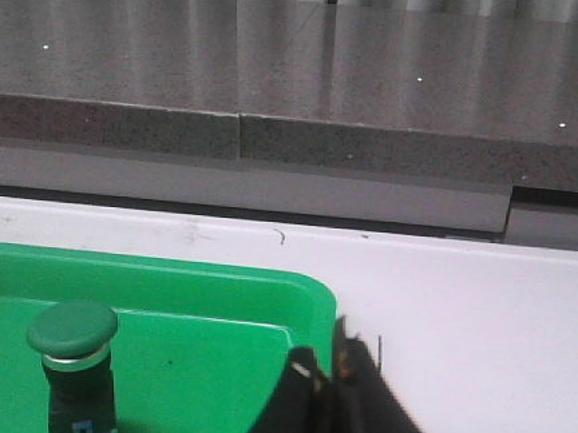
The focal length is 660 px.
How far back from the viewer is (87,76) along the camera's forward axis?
58.7 centimetres

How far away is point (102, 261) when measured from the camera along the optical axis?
0.44 meters

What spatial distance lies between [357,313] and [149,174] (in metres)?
0.23

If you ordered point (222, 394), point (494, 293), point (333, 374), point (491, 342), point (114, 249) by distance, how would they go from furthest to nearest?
point (114, 249) > point (494, 293) > point (491, 342) > point (222, 394) > point (333, 374)

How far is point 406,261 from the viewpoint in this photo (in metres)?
0.52

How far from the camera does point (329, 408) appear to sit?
0.09m

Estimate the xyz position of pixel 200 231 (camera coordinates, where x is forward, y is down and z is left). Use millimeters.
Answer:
(544, 13, 73)

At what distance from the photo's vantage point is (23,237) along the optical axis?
1.716 ft

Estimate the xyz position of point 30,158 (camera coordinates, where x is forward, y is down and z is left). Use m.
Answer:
(0.574, -0.050, 0.220)

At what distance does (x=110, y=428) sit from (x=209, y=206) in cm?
28.9

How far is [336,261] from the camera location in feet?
1.68

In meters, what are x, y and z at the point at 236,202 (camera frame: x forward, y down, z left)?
(0.573, -0.012, 0.046)

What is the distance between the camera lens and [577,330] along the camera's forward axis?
1.455ft

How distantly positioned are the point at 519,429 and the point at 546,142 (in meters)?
0.24

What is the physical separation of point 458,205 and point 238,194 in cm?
18.7

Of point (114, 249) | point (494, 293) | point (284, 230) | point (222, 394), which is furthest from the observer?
point (284, 230)

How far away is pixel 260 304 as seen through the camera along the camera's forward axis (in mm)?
427

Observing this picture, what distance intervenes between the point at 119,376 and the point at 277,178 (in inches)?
9.01

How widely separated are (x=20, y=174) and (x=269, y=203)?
0.713 feet

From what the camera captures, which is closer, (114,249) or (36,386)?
(36,386)

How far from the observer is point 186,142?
1.766ft

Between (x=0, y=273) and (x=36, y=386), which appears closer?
(x=36, y=386)

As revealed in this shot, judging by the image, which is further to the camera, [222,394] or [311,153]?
[311,153]
